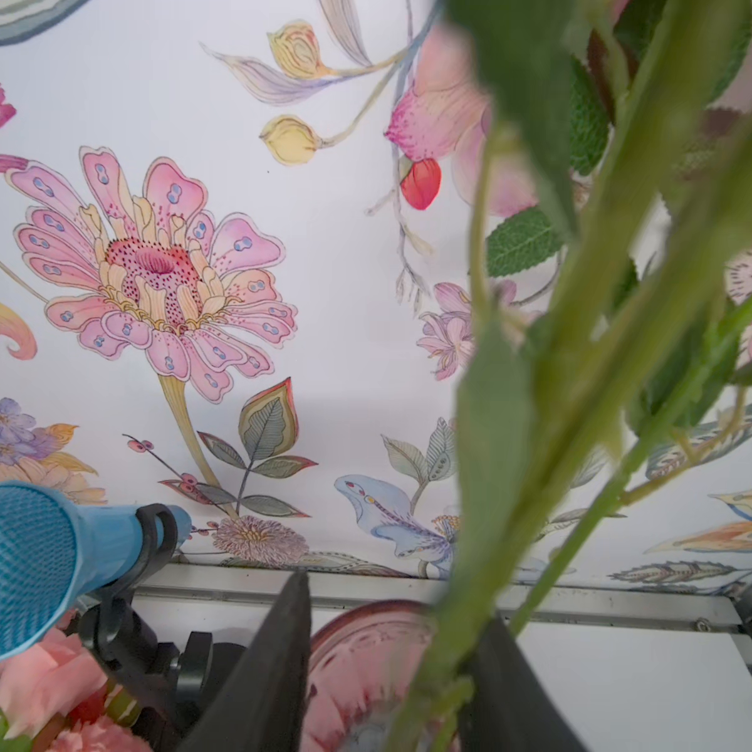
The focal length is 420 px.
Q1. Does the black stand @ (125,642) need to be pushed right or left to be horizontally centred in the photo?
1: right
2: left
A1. 1

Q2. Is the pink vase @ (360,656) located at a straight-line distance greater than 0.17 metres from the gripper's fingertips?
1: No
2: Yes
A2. 1

